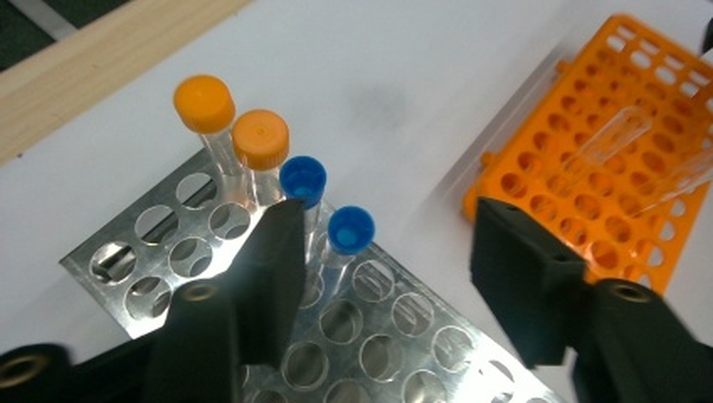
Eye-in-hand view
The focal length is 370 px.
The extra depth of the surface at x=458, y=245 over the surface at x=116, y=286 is 0.106 meters.
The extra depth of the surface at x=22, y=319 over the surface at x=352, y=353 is 0.055 meters.
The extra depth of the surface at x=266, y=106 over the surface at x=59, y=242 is 0.059 meters.
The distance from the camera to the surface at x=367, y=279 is 0.172 meters.
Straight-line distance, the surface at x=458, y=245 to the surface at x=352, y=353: 0.133 meters.
